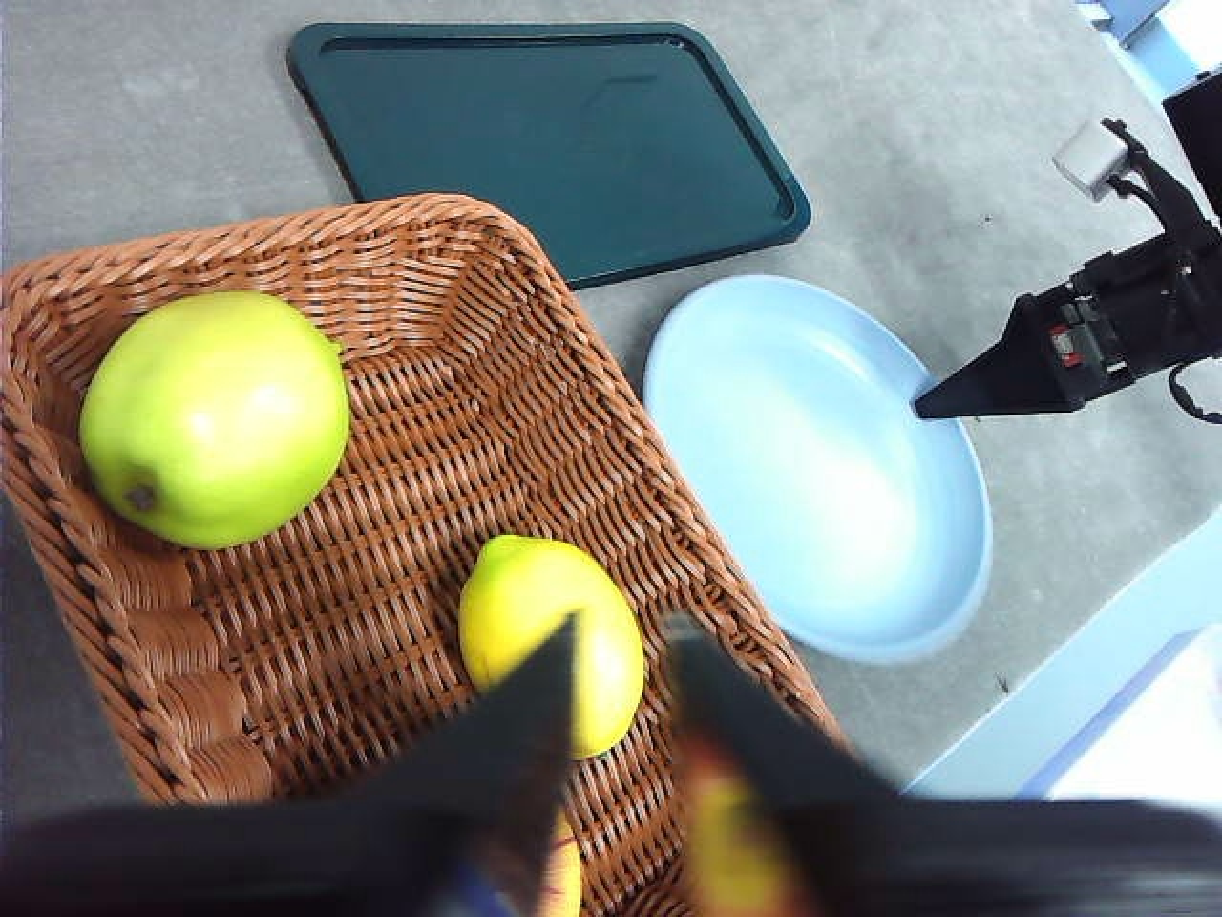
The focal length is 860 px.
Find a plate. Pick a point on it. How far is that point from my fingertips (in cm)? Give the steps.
Where the fingertips would meet: pixel (632, 668), depth ≈ 12.3 cm
Plate: pixel (823, 478), depth ≈ 44.4 cm
Forward = object depth - fingertip depth = 44.4 - 12.3 = 32.1 cm
Right of the fingertips ≈ 10.0 cm
Down from the fingertips ≈ -2.0 cm
Total distance = √(forward² + right² + down²) = √(32.1² + 10.0² + (-2.0)²) = 33.7 cm
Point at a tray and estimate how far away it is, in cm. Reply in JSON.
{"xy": [547, 134], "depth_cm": 46.4}
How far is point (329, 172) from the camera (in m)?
0.40
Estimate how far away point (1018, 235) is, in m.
0.63
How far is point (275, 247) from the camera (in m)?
0.30
